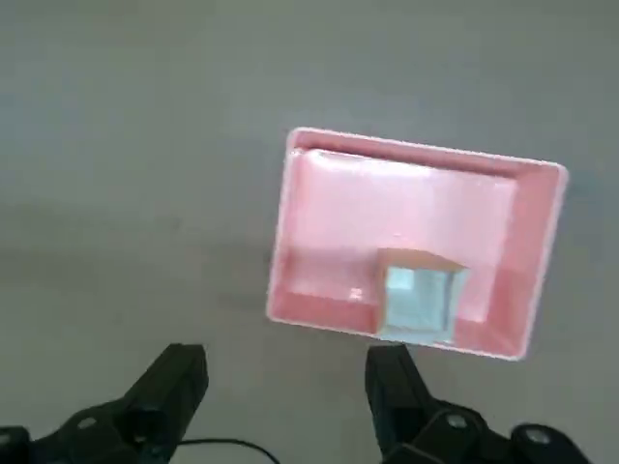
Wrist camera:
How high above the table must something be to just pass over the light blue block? 12.9 centimeters.
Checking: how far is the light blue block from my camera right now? 43.4 centimeters.
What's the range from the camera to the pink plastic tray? 54.5 centimeters.
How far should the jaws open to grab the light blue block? 8.3 centimeters.
